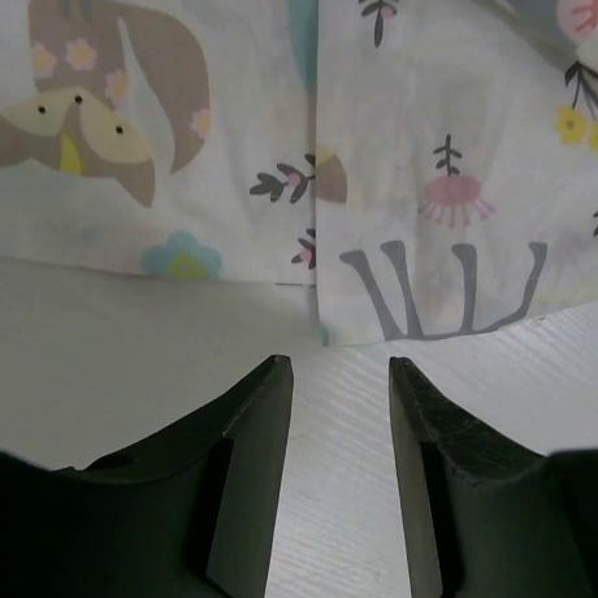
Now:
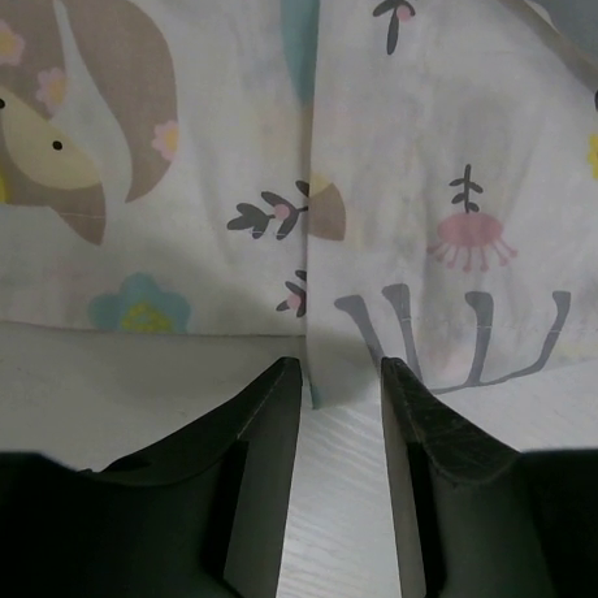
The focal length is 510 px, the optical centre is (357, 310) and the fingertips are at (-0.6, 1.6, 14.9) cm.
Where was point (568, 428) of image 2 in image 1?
[555, 374]
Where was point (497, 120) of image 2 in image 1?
[472, 96]
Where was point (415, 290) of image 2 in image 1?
[409, 246]
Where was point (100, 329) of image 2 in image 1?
[151, 275]
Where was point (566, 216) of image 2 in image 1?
[539, 177]
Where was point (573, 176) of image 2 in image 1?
[544, 142]
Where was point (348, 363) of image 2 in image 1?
[354, 309]
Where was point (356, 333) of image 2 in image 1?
[360, 284]
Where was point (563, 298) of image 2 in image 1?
[540, 249]
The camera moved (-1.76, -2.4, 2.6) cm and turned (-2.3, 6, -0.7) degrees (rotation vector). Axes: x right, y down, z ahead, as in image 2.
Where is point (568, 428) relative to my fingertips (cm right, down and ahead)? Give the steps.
Same point in image 1: (555, 374)
Lens distortion: small
Corrected for the turn = (555, 374) rotated by (2.3, -6, 0.7) degrees = (494, 353)
Shift in y = 353 - 428 = -75 px
Pixels from centre = 353 - 310 = 43 px
Depth = (focal length · move down - pixels from centre · move ahead) / shift = (510 · (-2.4) - 43 · 2.6) / (-75) = (-1224 - 111.8) / (-75) = -1335.8 / (-75) = 17.8 cm
Right of the camera = (x - centre x) · depth / focal length = (568 - 357) · 17.8 / 510 = 7.4 cm
Down from the camera = (y - centre y) · depth / focal length = (428 - 310) · 17.8 / 510 = 4.1 cm
Offset = (right, down, depth) - fingertips = (7.4, 4.1, 17.8) - (-0.6, 1.6, 14.9) = (8.0, 2.5, 2.9) cm
Between the fingers? no
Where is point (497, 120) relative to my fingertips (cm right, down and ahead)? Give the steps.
Same point in image 1: (472, 96)
Lens distortion: small
Corrected for the turn = (472, 96) rotated by (2.3, -6, 0.7) degrees = (421, 77)
Shift in x = 421 - 497 = -76 px
Pixels from centre = 421 - 357 = 64 px
Depth = (focal length · move right - pixels from centre · move ahead) / shift = (510 · (-1.76) - 64 · 2.6) / (-76) = (-897.6 - 166.4) / (-76) = -1064 / (-76) = 14.0 cm
Right of the camera = (x - centre x) · depth / focal length = (497 - 357) · 14.0 / 510 = 3.8 cm
Down from the camera = (y - centre y) · depth / focal length = (120 - 310) · 14.0 / 510 = -5.2 cm
Offset = (right, down, depth) - fingertips = (3.8, -5.2, 14.0) - (-0.6, 1.6, 14.9) = (4.4, -6.8, -0.9) cm
Between the fingers? no
